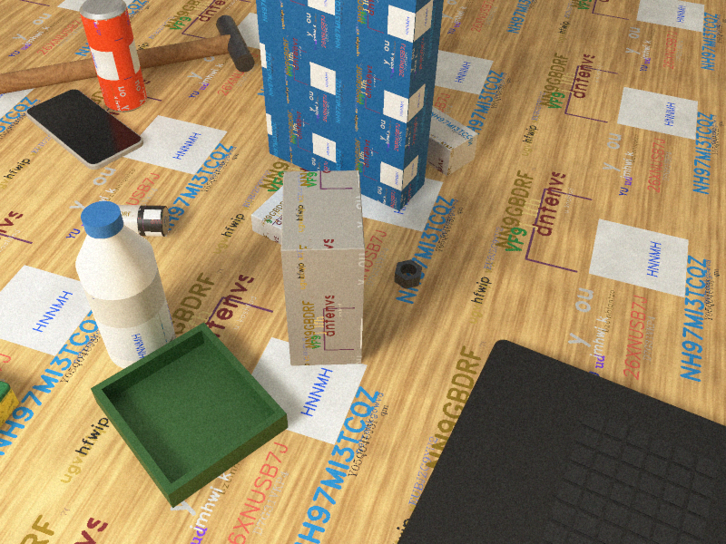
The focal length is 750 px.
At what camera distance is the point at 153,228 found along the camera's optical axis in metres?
0.787

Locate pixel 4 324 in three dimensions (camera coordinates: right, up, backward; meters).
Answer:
(-0.345, -0.050, -0.724)

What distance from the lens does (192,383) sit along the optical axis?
2.230ft

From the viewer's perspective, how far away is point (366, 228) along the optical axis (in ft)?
2.701

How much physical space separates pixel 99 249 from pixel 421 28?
1.137 ft

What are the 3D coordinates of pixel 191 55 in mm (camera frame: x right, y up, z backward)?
(-234, 294, -1026)

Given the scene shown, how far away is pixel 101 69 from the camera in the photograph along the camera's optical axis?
0.910m

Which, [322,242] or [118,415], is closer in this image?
[322,242]

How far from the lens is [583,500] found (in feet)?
1.970

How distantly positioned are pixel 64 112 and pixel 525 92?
594 millimetres

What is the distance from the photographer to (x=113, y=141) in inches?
35.57

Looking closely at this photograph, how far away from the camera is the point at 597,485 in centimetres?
60.9

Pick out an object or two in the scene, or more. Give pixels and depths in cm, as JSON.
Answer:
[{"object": "hammer", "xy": [147, 60], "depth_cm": 100.8}, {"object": "can", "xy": [113, 53], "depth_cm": 89.3}]

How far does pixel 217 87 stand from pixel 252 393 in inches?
19.50

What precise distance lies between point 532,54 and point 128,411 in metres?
0.743

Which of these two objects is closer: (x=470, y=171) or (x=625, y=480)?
(x=625, y=480)

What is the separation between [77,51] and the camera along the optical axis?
1.051 meters

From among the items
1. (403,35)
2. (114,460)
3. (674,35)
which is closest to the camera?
(114,460)
